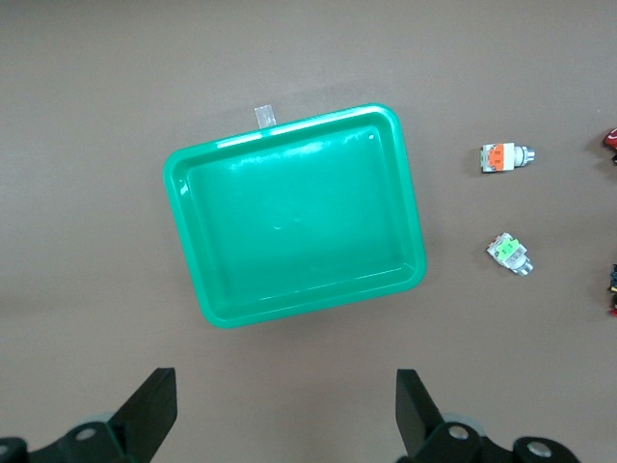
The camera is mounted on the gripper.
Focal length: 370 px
So how far is pixel (138, 230) from the empty green tray at (289, 212)?
Answer:
22.7 cm
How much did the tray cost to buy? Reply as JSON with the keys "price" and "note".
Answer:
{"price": null, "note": "The photo can't show what the tray cost."}
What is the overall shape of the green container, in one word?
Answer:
Rectangular
please estimate depth for pixel (364, 266)
Answer:
55.6 cm
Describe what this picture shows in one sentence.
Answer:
An empty green tray sits on a plain grey-brown surface with a few small colourful objects to its right and two black gripper fingers at the bottom edge.
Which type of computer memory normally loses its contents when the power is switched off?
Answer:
RAM normally loses its contents when the power is switched off.
Please estimate how far pixel (501, 231) lies from pixel (368, 86).
Answer:
28.5 cm
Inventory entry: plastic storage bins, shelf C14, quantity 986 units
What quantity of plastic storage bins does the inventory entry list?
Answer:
The entry lists 986 units.
Distance of the empty green tray at (289, 212) from the lens?
Answer:
54.5 cm
